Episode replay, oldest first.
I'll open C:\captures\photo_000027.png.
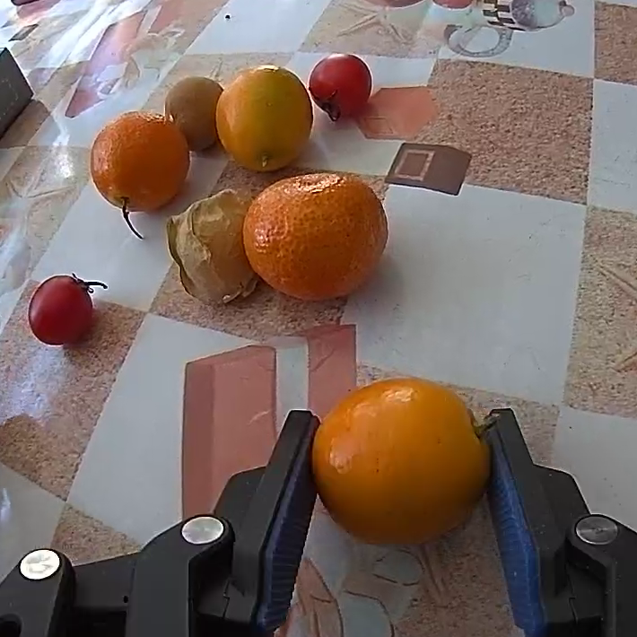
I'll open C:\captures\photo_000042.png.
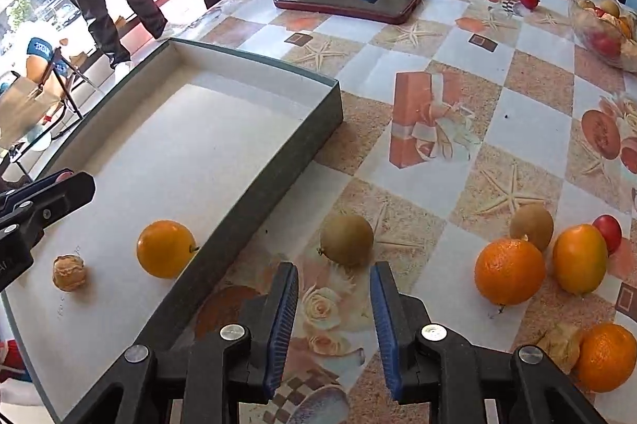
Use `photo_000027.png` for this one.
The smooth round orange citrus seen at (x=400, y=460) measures 33 millimeters across.
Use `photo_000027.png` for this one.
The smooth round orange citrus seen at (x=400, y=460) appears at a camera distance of 97 millimeters.
